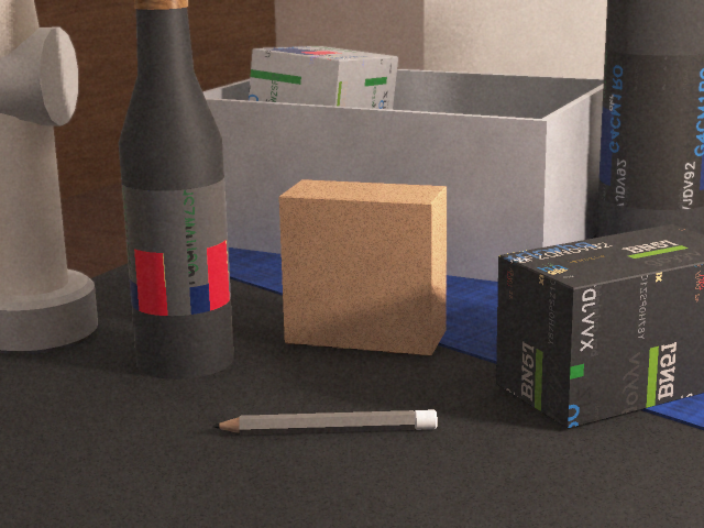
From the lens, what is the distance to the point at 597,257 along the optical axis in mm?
633

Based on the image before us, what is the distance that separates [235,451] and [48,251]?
216 mm

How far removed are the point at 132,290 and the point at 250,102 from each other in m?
0.256

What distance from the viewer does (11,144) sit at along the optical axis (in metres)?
0.702

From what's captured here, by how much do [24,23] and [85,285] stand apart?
171 millimetres

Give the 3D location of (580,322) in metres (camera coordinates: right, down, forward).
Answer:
(0.117, 0.030, 0.593)

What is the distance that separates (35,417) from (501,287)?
268mm

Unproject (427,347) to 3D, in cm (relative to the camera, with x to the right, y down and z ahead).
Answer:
(4.6, 5.1, 70.7)

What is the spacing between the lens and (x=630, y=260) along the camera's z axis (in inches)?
24.71

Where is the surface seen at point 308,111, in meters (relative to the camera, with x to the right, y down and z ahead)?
(-0.033, -0.115, 0.873)

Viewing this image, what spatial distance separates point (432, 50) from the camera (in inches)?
52.53

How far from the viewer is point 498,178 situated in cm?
82.1

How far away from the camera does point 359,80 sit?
0.946m

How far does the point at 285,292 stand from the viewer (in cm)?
72.2

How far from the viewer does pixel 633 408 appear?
0.626m

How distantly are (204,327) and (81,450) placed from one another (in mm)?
115

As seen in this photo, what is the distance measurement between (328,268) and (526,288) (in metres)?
0.139

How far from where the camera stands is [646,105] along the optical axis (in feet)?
2.795
